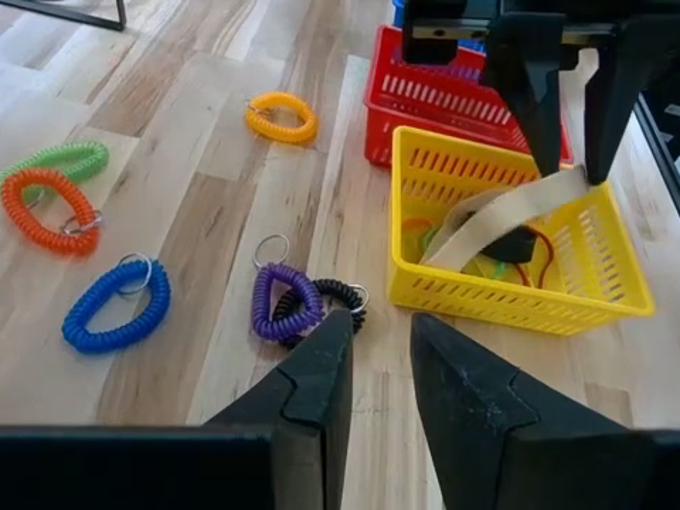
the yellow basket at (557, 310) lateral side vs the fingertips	Right.
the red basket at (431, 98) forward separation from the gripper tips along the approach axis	33.0 cm.
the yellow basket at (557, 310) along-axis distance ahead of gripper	13.7 cm.
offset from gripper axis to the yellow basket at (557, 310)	Right 11.3 cm, down 6.1 cm.
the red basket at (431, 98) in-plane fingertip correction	Right 7.0 cm, up 5.1 cm.
